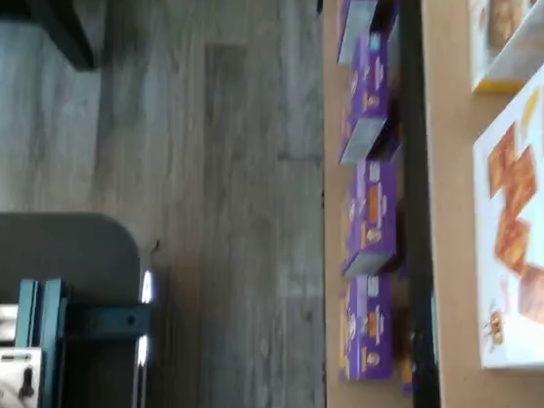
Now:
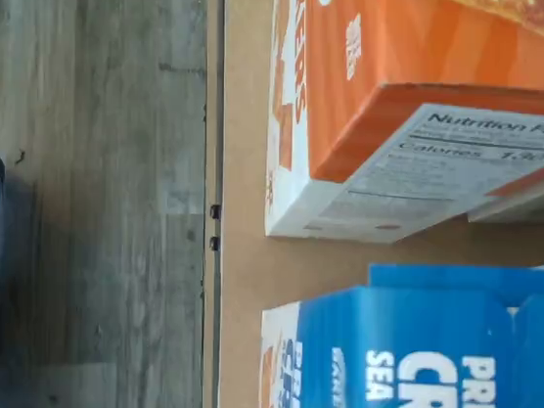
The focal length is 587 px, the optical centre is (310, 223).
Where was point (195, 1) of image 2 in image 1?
[309, 94]
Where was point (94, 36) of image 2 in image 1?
[220, 133]
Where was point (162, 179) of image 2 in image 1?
[282, 263]
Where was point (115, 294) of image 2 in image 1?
[241, 376]
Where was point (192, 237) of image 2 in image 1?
[310, 319]
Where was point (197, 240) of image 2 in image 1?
[314, 322]
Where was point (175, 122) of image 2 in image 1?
[293, 209]
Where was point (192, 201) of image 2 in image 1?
[310, 283]
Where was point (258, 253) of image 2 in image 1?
[476, 386]
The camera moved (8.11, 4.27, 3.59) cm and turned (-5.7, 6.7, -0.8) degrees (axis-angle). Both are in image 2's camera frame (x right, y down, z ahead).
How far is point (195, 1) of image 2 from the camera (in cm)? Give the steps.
In image 1: (309, 94)
Lens distortion: small
Corrected for the turn = (309, 94) rotated by (5.7, -6.7, 0.8) degrees = (241, 30)
Shift in x = 241 - 195 = 46 px
Pixels from centre = 241 - 310 = -69 px
Depth = (focal length × move right - pixels from centre × move ahead) / shift = (587 × 8.11 - (-69) × 3.59) / 46 = (4760.57 - (-247.71)) / 46 = 5008.28 / 46 = 108.9 cm
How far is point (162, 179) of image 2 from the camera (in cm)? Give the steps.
In image 1: (282, 263)
Lens distortion: small
Corrected for the turn = (282, 263) rotated by (5.7, -6.7, 0.8) degrees = (212, 204)
Shift in x = 212 - 162 = 50 px
Pixels from centre = 212 - 310 = -98 px
Depth = (focal length × move right - pixels from centre × move ahead) / shift = (587 × 8.11 - (-98) × 3.59) / 50 = (4760.57 - (-351.82)) / 50 = 5112.39 / 50 = 102.2 cm
